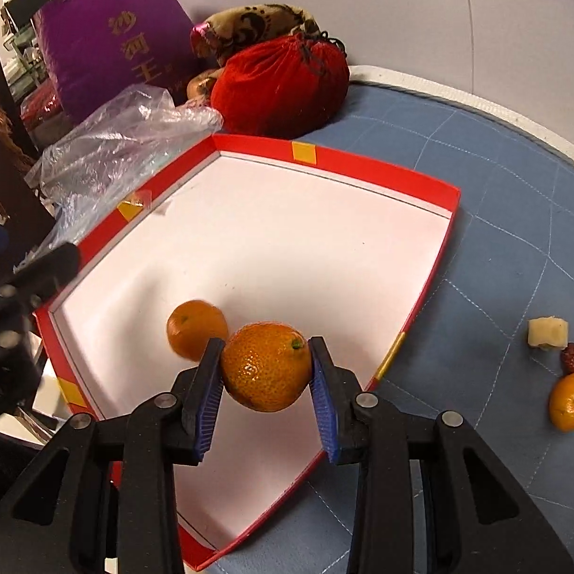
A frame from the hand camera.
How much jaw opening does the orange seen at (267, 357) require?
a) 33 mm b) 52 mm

a) 33 mm

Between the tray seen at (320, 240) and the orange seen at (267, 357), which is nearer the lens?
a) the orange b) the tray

a) the orange

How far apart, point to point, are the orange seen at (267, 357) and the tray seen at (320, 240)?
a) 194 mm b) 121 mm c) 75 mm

b) 121 mm

